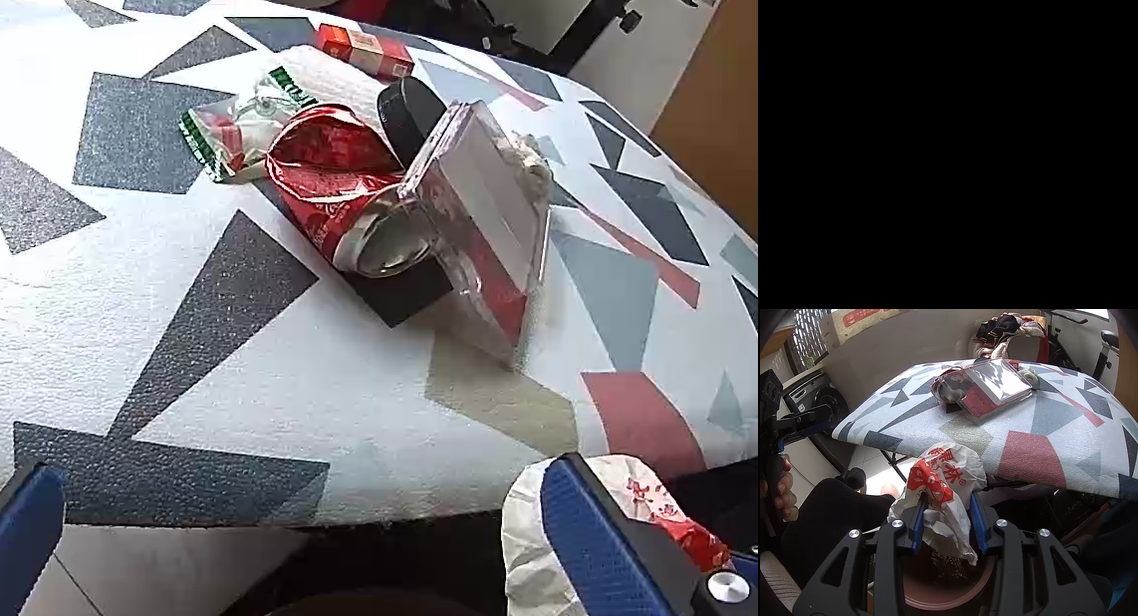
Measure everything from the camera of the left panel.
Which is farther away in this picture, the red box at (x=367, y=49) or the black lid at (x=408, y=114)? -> the red box
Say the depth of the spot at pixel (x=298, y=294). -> 29.4 centimetres
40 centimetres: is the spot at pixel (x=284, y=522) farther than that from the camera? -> no
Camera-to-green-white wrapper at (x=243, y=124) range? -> 36.2 centimetres
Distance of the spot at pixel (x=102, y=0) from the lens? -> 49.1 centimetres
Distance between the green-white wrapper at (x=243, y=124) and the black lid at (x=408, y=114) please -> 10.2 centimetres
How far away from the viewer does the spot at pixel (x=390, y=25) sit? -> 136.4 centimetres
